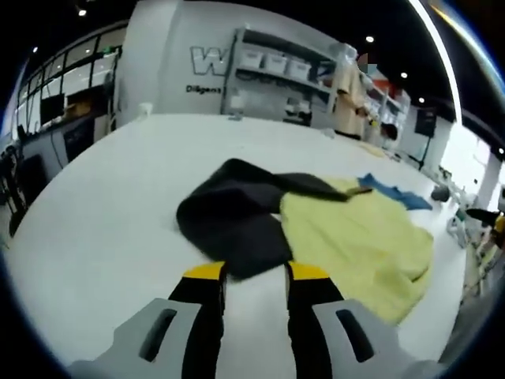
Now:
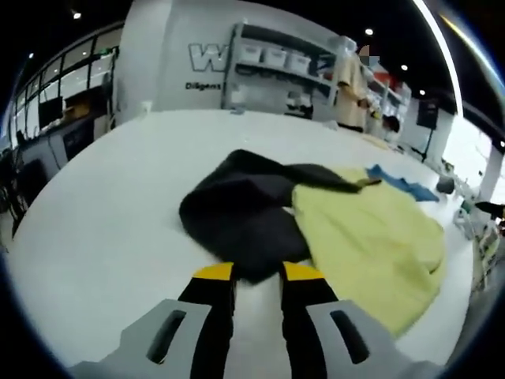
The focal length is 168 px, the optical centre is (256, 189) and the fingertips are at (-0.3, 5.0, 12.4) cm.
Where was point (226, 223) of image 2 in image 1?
[218, 227]
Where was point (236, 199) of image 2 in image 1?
[227, 205]
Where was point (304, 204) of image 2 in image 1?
[292, 211]
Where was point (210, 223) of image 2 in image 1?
[203, 227]
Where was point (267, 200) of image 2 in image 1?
[256, 207]
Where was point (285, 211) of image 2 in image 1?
[273, 217]
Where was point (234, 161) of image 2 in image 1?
[228, 169]
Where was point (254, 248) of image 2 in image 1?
[242, 252]
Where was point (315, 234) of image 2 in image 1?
[299, 241]
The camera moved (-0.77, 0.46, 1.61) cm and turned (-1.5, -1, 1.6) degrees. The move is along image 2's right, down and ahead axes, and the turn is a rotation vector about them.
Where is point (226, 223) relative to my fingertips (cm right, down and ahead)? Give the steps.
In image 1: (218, 227)
Lens distortion: small
With the camera's turn undone = (218, 227) rotated by (1.5, 1, -1.6) degrees = (222, 223)
Shift in x = 222 - 226 = -4 px, too small to triangulate
Estimated depth ≈ 15.6 cm
Right of the camera = (x - centre x) * depth / focal length = (226 - 256) * 15.6 / 168 = -2.8 cm
Down from the camera = (y - centre y) * depth / focal length = (223 - 189) * 15.6 / 168 = 3.2 cm
From the fingertips = (right, down, depth) - fingertips = (-2.8, 3.2, 15.6) - (-0.3, 5.0, 12.4) = (-2.5, -1.8, 3.2) cm
Between the fingers? no
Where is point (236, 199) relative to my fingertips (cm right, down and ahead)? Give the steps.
In image 1: (227, 205)
Lens distortion: small
With the camera's turn undone = (227, 205) rotated by (1.5, 1, -1.6) degrees = (230, 201)
Shift in x = 230 - 236 = -6 px, too small to triangulate
Estimated depth ≈ 16.9 cm
Right of the camera = (x - centre x) * depth / focal length = (236 - 256) * 16.9 / 168 = -2.0 cm
Down from the camera = (y - centre y) * depth / focal length = (199 - 189) * 16.9 / 168 = 1.0 cm
From the fingertips = (right, down, depth) - fingertips = (-2.0, 1.0, 16.9) - (-0.3, 5.0, 12.4) = (-1.7, -4.0, 4.5) cm
Between the fingers? no
